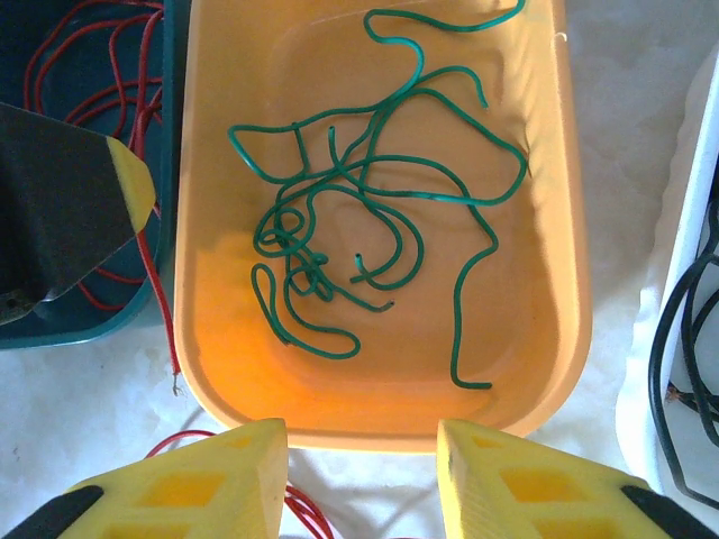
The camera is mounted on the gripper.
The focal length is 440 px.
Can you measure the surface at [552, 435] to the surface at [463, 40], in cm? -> 20.9
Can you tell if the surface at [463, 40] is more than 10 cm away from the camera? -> yes
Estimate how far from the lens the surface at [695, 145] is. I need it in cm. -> 15.6
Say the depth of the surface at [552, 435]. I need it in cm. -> 20.7
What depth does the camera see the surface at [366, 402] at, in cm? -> 21.2
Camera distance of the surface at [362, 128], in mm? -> 247
